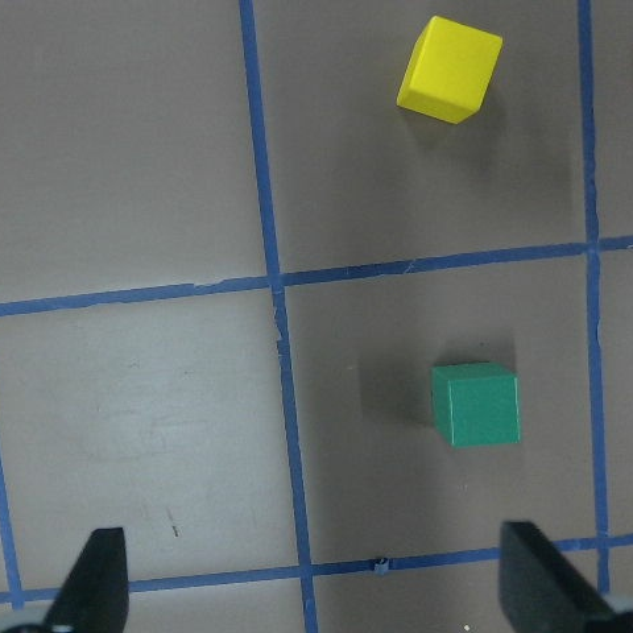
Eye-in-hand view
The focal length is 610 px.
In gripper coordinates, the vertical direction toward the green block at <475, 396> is down.
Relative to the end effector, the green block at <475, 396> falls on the right.
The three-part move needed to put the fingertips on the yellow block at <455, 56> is 113 mm right, 201 mm up and 263 mm forward.
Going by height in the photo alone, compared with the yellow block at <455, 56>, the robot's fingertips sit lower.
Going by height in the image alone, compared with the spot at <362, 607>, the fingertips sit higher.
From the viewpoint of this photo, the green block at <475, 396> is 423 mm away.
